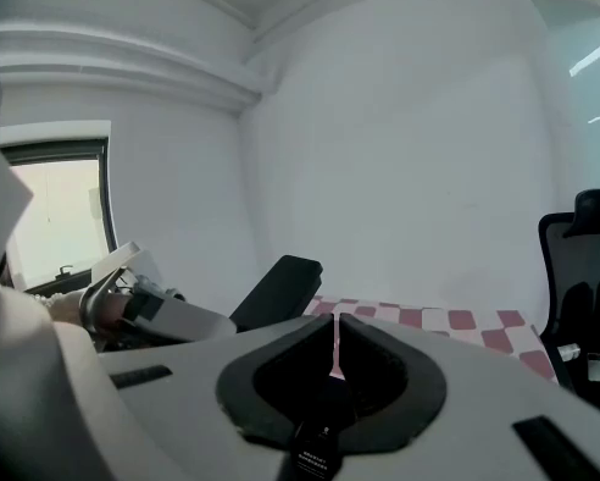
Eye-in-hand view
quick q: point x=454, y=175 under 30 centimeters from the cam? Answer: No.
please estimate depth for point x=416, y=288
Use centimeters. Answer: The camera is 97.4 centimeters from point x=416, y=288.
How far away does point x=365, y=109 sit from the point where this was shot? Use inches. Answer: The depth is 33.8 inches.
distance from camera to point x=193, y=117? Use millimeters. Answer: Approximately 1215 millimeters.
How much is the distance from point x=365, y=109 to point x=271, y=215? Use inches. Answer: The distance is about 41.4 inches.
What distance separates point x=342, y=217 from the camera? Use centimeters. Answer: Roughly 114.9 centimeters.
